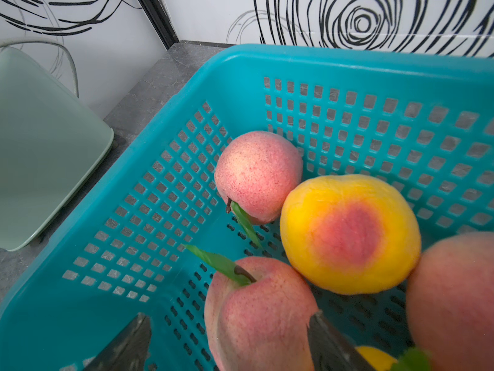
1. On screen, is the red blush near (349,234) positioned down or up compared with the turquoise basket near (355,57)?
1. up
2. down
2
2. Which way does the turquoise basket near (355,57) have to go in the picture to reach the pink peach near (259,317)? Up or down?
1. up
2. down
2
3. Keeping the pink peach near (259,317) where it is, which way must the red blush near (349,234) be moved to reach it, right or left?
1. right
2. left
2
